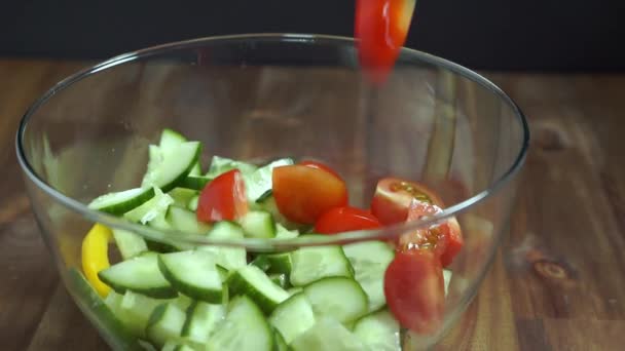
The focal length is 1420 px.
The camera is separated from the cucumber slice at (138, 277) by 24.6 inches.
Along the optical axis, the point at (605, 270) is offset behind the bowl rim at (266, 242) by 9.0 inches.
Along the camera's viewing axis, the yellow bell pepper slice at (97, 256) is 26.5 inches out.
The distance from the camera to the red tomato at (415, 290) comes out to 24.4 inches.
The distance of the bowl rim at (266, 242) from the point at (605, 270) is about 11.6 inches.
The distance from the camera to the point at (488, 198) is 24.5 inches.
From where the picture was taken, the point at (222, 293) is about 24.3 inches away.
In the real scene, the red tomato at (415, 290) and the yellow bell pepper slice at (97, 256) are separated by 6.2 inches, point to point.
